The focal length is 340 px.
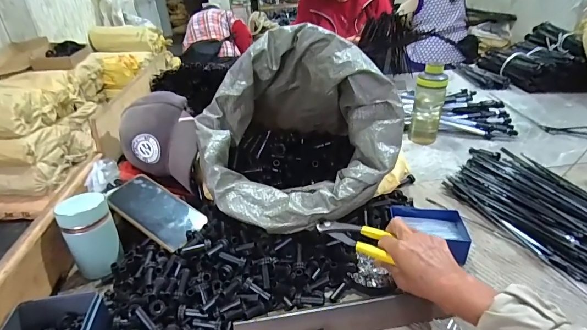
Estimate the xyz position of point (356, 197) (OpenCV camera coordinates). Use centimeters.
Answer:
(9.3, 4.7, 50.6)

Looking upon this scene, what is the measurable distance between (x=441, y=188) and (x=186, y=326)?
54.1 centimetres

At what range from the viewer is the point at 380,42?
4.560ft

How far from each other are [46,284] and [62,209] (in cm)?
10.4

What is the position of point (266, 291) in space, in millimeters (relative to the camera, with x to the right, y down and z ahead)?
(-36, 166, 449)

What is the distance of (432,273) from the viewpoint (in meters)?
0.397

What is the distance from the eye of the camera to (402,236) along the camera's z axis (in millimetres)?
441

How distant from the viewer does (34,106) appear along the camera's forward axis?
2.082 m

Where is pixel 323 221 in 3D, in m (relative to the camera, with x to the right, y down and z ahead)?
(0.043, 0.081, 0.491)

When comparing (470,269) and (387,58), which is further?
(387,58)

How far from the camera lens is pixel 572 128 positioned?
959 mm

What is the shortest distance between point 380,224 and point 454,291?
18.0 cm

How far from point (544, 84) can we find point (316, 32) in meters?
1.129

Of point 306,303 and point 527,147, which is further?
point 527,147

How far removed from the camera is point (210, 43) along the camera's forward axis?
7.716 ft

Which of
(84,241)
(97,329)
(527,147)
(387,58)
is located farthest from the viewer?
(387,58)

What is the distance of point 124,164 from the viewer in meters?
0.688

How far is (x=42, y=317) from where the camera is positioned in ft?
1.381

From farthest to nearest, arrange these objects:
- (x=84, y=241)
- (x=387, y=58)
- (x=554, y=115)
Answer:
(x=387, y=58), (x=554, y=115), (x=84, y=241)

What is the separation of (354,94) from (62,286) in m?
0.531

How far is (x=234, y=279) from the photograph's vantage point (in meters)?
0.463

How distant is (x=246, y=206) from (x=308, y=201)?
0.295ft

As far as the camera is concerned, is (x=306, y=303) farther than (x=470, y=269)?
No
